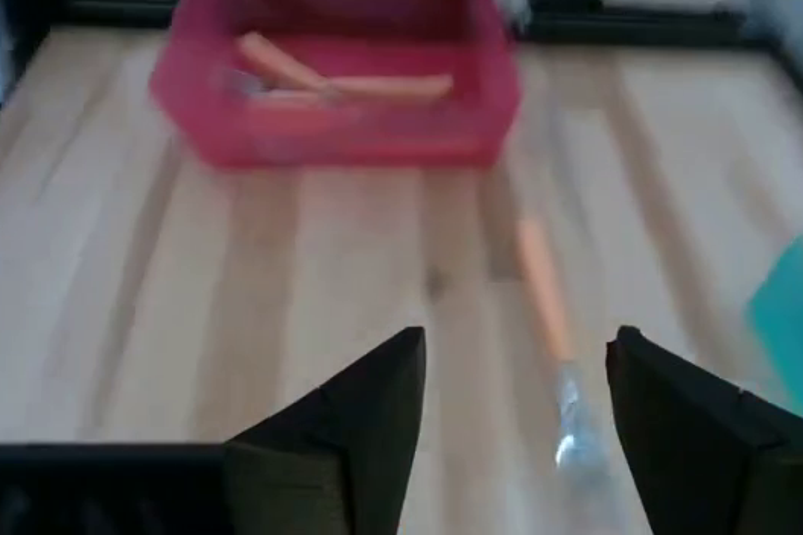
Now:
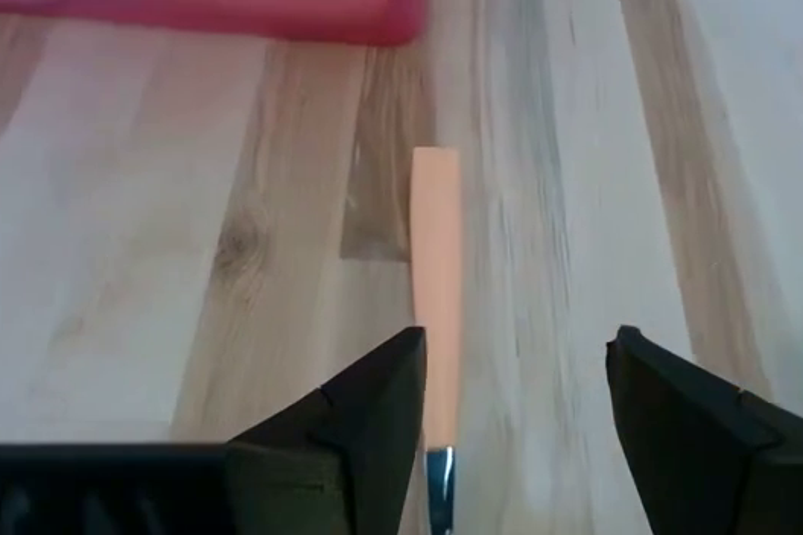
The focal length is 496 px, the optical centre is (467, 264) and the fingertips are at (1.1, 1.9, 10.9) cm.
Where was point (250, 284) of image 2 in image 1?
[445, 302]
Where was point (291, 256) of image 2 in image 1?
[462, 284]
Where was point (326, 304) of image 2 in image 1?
[487, 306]
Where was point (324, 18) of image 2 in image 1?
[449, 155]
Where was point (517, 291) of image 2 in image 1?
[582, 291]
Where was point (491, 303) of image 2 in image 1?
[571, 298]
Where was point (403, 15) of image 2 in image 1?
[489, 151]
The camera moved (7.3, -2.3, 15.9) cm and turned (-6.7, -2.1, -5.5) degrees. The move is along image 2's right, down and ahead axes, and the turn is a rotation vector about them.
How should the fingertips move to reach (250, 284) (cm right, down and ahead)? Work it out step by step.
Match in image 1: (445, 302)
Lens distortion: small
Corrected for the turn = (445, 302) rotated by (6.7, 2.1, 5.5) degrees = (462, 243)
Parallax in x = 462 - 250 = 212 px
Pixels from centre = 462 - 467 = -5 px
Depth = (focal length · move right - pixels from centre · move ahead) / parallax = (496 · 7.3 - (-5) · 15.9) / 212 = (3620.8 - (-79.5)) / 212 = 3700.3 / 212 = 17.5 cm
Right of the camera = (x - centre x) · depth / focal length = (250 - 467) · 17.5 / 496 = -7.7 cm
Down from the camera = (y - centre y) · depth / focal length = (284 - 264) · 17.5 / 496 = 0.7 cm
From the fingertips = (right, down, depth) - fingertips = (-7.7, 0.7, 17.5) - (1.1, 1.9, 10.9) = (-8.8, -1.2, 6.6) cm
Would the fingertips close on that exact spot? no
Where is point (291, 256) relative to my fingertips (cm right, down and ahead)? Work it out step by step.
Match in image 1: (462, 284)
Lens distortion: small
Corrected for the turn = (462, 284) rotated by (6.7, 2.1, 5.5) degrees = (481, 226)
Parallax in x = 481 - 291 = 190 px
Pixels from centre = 481 - 467 = 14 px
Depth = (focal length · move right - pixels from centre · move ahead) / parallax = (496 · 7.3 - 14 · 15.9) / 190 = (3620.8 - 222.6) / 190 = 3398.2 / 190 = 17.9 cm
Right of the camera = (x - centre x) · depth / focal length = (291 - 467) · 17.9 / 496 = -6.4 cm
Down from the camera = (y - centre y) · depth / focal length = (256 - 264) · 17.9 / 496 = -0.3 cm
From the fingertips = (right, down, depth) - fingertips = (-6.4, -0.3, 17.9) - (1.1, 1.9, 10.9) = (-7.5, -2.2, 7.0) cm
Would the fingertips close on that exact spot? no
